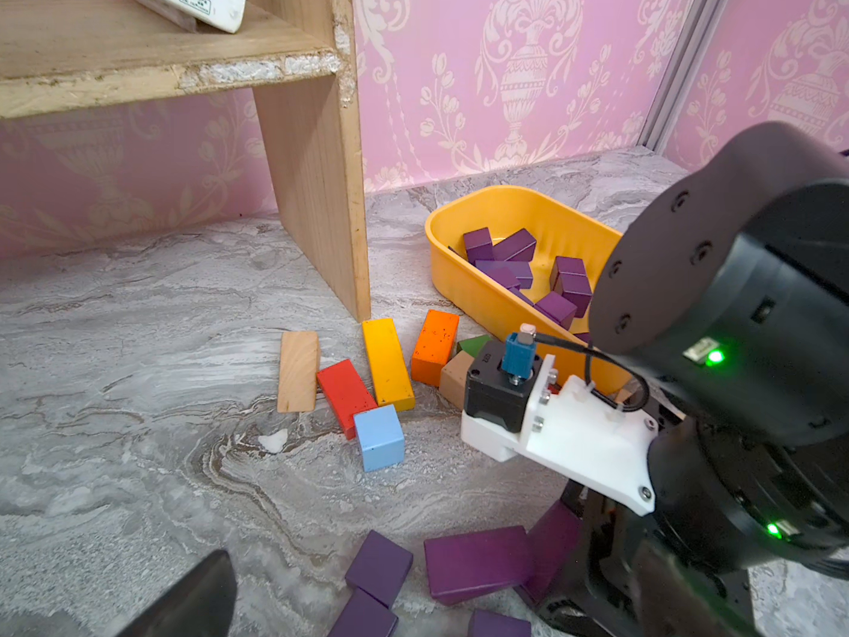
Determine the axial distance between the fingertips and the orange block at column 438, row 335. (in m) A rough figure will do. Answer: 0.25 m in the pointing direction.
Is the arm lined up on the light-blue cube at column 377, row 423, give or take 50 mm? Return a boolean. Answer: false
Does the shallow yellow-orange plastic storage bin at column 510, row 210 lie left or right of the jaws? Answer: Looks like right.
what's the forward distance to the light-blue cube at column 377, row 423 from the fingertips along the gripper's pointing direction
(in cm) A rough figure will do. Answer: 17 cm or so.
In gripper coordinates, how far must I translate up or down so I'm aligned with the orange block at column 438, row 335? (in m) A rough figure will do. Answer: It's 0.07 m down.
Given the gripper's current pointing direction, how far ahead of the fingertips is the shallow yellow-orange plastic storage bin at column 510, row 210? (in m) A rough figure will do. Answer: Roughly 0.43 m ahead of the tips.
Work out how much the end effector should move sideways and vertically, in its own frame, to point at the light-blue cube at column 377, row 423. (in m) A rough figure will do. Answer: You'd move 0.04 m left and 0.09 m down.
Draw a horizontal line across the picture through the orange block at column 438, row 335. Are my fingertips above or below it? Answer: In the picture, the fingertips are below the orange block at column 438, row 335.
